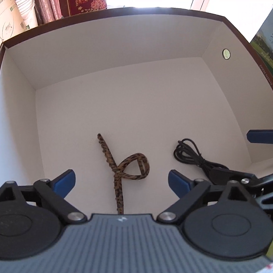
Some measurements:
Looking at this photo, would you say the leopard-print hair clip near [122, 165] is nearer to the camera than point [208, 199]? -> no
how far away is point [235, 106] from the camera in this shot -> ~25.2 cm
Pick the nearer of point [250, 188] and point [99, 138]. -> point [250, 188]
